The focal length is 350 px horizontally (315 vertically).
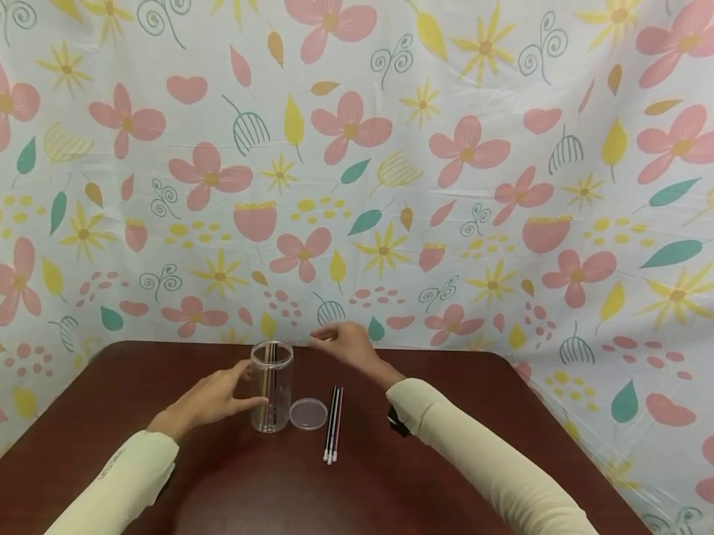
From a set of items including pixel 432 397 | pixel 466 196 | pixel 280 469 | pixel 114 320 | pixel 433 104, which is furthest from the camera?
pixel 114 320

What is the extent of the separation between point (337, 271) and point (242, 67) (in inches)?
18.49

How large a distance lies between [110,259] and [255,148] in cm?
43.0

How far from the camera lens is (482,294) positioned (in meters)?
0.878

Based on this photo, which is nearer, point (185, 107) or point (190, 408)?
point (190, 408)

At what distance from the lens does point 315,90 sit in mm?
620

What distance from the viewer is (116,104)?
605 millimetres

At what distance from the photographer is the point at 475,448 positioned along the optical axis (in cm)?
41.0

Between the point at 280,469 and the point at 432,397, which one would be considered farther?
the point at 280,469

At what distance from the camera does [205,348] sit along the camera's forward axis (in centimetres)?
102.6

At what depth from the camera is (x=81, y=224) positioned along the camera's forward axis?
672 mm

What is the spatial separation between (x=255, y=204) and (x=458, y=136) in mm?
411

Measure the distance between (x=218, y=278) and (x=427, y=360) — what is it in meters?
0.601

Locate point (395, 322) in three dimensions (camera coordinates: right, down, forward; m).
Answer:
(0.096, 0.154, 0.892)

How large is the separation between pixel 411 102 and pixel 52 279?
741mm

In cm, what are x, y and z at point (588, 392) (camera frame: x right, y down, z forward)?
(47.0, 28.3, 75.4)

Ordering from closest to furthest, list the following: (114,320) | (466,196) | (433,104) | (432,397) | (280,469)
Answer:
(432,397) → (280,469) → (433,104) → (466,196) → (114,320)

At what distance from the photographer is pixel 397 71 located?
613mm

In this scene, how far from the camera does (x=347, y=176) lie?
707 mm

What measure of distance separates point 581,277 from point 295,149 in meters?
0.653

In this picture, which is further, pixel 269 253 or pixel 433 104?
pixel 269 253

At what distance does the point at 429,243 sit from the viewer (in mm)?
770

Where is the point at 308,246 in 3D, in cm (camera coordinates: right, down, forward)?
(-10.6, -5.1, 76.3)
